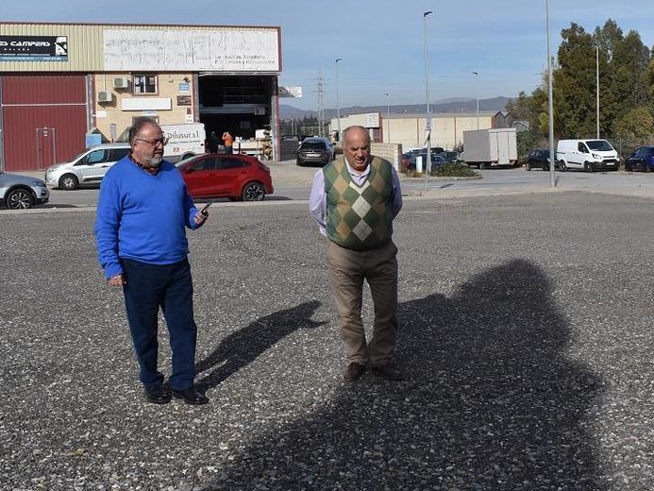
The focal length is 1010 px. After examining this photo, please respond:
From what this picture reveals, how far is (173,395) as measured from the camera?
6.78 metres

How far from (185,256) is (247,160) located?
22116mm

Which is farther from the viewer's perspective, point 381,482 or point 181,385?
point 181,385

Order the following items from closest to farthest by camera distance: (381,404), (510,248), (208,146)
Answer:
1. (381,404)
2. (510,248)
3. (208,146)

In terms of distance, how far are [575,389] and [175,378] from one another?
2.67m

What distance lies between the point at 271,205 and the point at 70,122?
32634 mm

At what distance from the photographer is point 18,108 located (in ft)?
177

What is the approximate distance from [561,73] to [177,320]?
61.2 m

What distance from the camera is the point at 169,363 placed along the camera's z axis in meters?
7.91

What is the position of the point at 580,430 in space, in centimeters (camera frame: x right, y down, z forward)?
(149, 108, 591)

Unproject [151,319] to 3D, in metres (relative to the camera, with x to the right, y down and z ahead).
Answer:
(-1.09, 0.46, 6.38)

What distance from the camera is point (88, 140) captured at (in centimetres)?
5185

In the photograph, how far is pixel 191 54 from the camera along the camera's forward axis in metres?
56.2

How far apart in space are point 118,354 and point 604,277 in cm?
642

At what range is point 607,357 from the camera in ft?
25.6

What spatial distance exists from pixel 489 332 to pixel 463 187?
28.0 m

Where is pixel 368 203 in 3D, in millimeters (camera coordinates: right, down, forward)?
(279, -281, 6779)

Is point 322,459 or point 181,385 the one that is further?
point 181,385

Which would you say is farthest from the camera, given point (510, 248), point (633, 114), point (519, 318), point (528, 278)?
point (633, 114)

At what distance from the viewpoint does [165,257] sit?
20.7ft

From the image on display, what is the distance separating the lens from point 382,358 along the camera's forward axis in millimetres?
7086

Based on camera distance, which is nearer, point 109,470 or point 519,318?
point 109,470

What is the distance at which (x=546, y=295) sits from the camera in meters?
10.8
